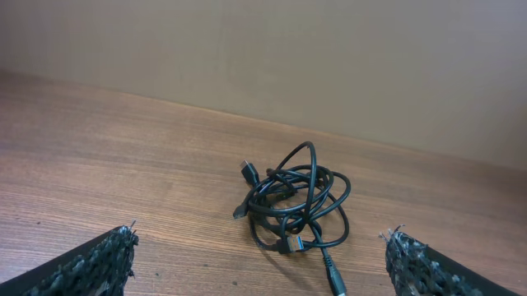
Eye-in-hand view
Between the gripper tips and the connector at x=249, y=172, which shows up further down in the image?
The gripper tips.

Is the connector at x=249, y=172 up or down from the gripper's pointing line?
Down.

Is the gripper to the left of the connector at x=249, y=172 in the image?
No.

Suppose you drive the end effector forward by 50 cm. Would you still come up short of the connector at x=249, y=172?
No.

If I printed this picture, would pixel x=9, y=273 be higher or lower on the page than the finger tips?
Lower.

